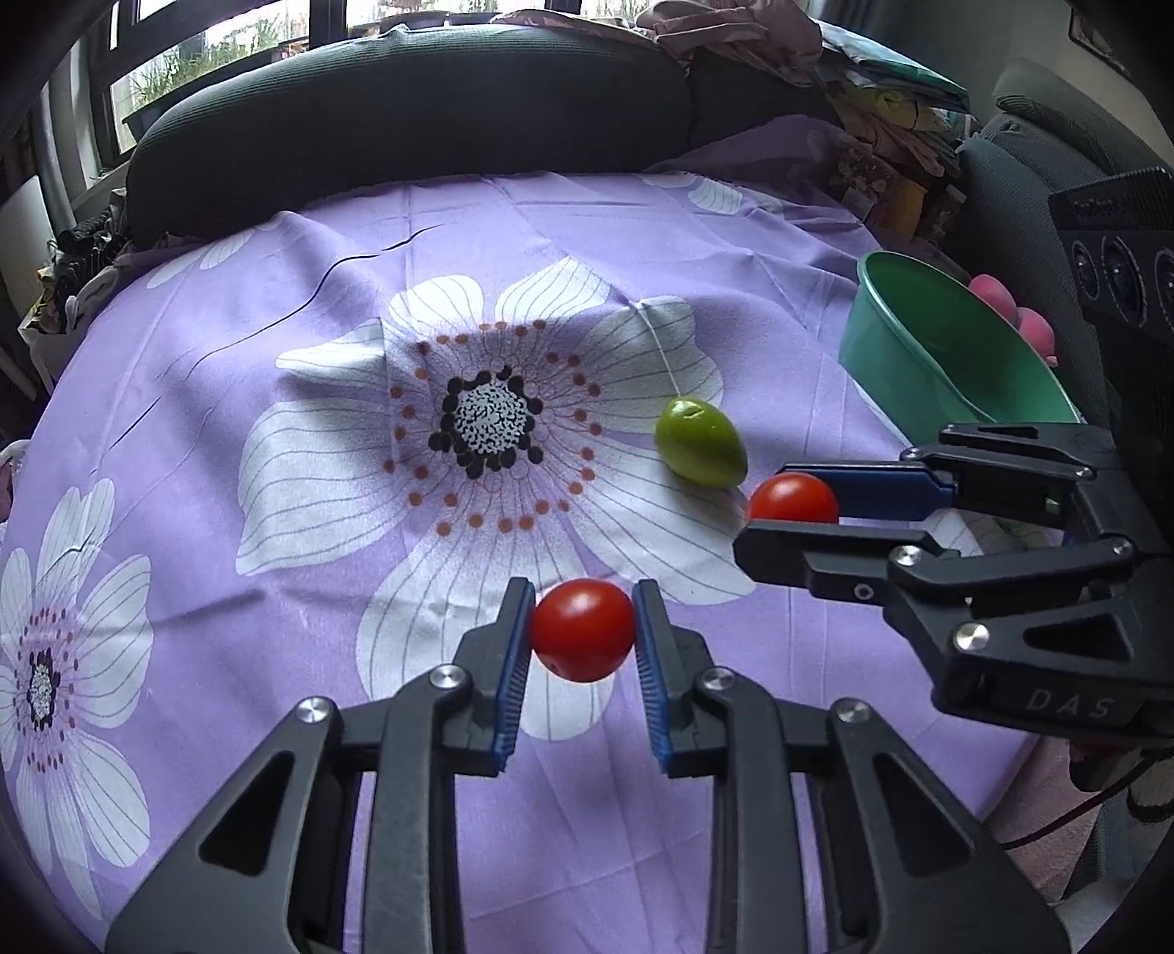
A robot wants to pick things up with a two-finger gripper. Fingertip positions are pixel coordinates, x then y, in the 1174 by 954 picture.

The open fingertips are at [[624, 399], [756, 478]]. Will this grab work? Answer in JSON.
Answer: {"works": false, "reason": "slips"}

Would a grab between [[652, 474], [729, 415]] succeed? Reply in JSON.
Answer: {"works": true}

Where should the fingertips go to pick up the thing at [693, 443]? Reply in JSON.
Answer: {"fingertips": [[649, 491], [740, 410]]}

